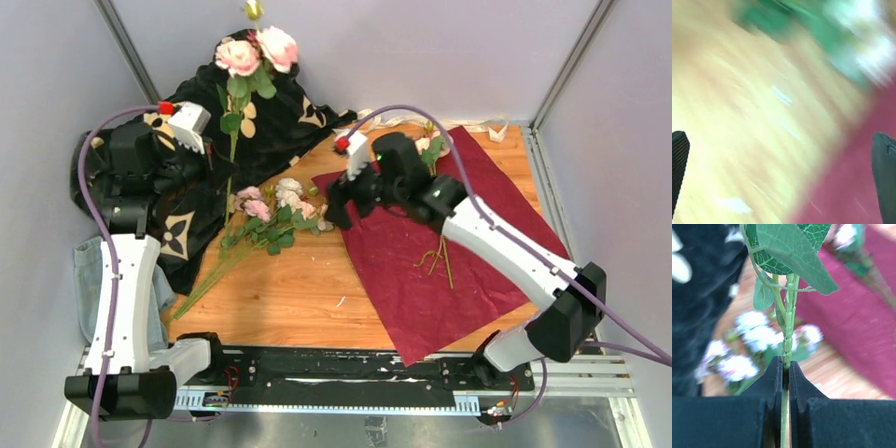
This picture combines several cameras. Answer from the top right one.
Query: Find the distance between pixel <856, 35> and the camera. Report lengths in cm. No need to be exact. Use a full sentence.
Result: Along the camera's viewing axis, pixel <856, 35> is 35 centimetres out.
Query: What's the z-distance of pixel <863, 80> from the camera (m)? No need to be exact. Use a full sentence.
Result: Seen from the camera, pixel <863, 80> lies at a depth of 0.35 metres.
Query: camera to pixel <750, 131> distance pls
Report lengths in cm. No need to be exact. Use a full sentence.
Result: Pixel <750, 131> sits 39 centimetres from the camera.
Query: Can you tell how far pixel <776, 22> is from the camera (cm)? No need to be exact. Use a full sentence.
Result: The depth of pixel <776, 22> is 38 centimetres.
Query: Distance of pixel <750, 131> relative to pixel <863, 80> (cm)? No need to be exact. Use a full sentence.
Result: Going straight from pixel <863, 80> to pixel <750, 131> covers 13 centimetres.
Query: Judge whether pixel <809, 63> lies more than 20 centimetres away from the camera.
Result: yes
